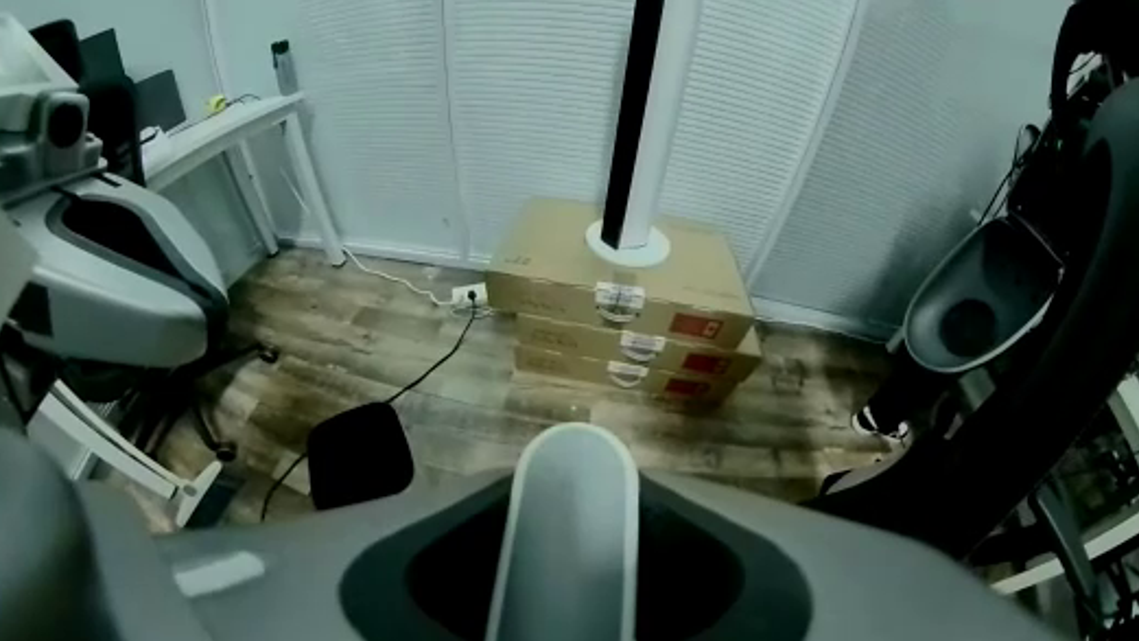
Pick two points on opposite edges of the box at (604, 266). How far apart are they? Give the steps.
True size ≈ 67.9 cm
Edges: (500, 249), (743, 290)
Size in the image = √((743 - 500)² + (290 - 249)²) = 246 px
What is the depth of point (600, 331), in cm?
88.9
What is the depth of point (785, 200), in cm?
102.0
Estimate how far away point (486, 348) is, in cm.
111.6
